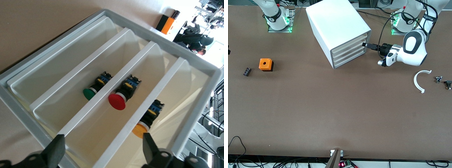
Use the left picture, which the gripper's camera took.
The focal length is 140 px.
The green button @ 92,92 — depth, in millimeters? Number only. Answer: 250
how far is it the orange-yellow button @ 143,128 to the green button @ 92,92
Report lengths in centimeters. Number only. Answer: 11.0
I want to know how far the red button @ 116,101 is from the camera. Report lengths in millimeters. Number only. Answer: 235
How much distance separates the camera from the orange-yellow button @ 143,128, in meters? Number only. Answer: 0.222
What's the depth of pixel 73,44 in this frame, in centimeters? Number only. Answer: 28.5
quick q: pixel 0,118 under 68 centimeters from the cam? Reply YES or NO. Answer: YES
